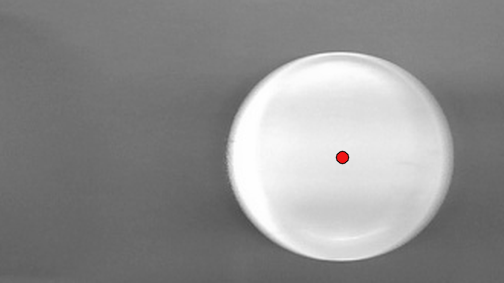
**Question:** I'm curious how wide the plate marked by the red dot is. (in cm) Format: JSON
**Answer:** {"estimate_cm": 19.3}

